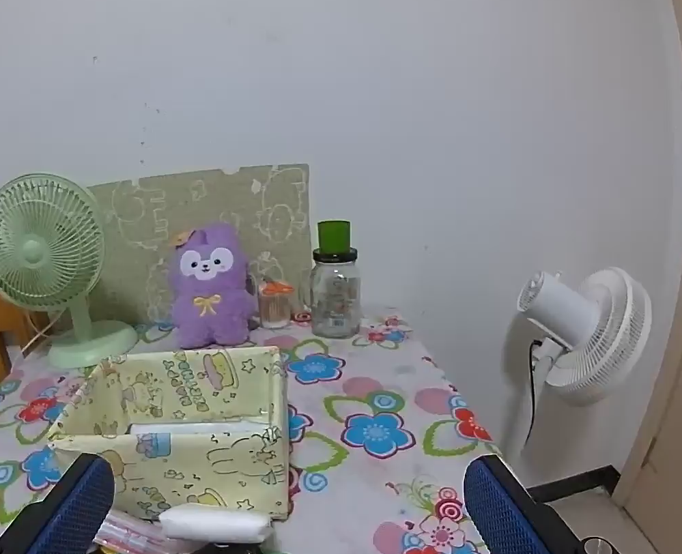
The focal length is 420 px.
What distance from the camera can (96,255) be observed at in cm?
54.2

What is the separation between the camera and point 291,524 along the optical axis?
1.009ft

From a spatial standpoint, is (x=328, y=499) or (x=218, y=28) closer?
(x=328, y=499)

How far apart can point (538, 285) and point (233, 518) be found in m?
0.683

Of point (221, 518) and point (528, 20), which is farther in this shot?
point (528, 20)

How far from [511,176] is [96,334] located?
2.843 ft

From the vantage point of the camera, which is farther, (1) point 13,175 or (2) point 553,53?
(2) point 553,53

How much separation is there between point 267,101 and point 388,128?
227 millimetres

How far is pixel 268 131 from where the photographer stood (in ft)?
2.381

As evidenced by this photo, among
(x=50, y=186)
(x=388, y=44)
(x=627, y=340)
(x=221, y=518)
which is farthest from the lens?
(x=388, y=44)

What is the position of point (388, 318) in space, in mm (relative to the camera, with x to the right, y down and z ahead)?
(89, 75, 777)

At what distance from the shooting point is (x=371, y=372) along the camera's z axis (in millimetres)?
575

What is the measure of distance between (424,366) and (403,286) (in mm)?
272

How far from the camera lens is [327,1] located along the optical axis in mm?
675

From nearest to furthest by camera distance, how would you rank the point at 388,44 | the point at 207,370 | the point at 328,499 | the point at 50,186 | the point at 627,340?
the point at 328,499 → the point at 207,370 → the point at 50,186 → the point at 627,340 → the point at 388,44

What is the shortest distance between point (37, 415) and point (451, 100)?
2.904ft

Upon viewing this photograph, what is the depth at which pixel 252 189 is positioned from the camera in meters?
0.748

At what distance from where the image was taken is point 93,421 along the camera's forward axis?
1.097 ft

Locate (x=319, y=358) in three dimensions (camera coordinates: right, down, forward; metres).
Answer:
(-0.032, 0.121, 0.617)

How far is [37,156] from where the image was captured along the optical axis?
644 millimetres

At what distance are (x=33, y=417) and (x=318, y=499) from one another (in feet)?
1.350

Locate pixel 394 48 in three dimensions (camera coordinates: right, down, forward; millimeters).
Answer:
(113, -440, 719)

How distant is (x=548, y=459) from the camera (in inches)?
41.88
